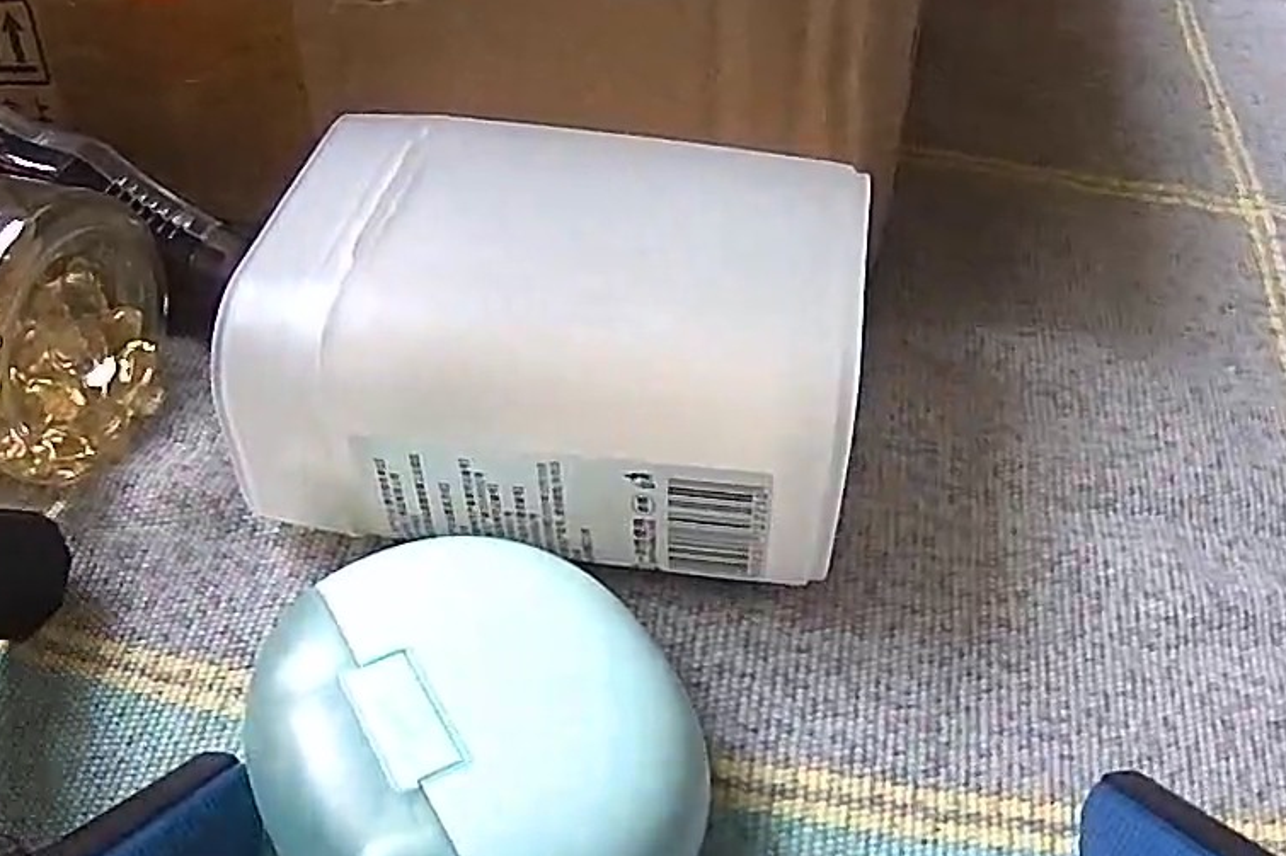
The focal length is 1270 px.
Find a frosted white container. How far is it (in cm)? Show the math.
Location: (547, 337)
Endpoints: (223, 302), (861, 381)
Size in pixels = sqrt((861 - 223)**2 + (381 - 302)**2) = 643 px
Physical size ~ 8.3 cm
Depth = focal length * physical size / size in pixels = 1270 * 8.3 / 643 = 16.4 cm
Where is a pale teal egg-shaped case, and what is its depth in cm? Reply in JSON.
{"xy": [477, 766], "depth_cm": 12.0}
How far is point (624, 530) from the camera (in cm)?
16.6
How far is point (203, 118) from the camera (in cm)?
21.2
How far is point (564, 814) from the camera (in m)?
0.119
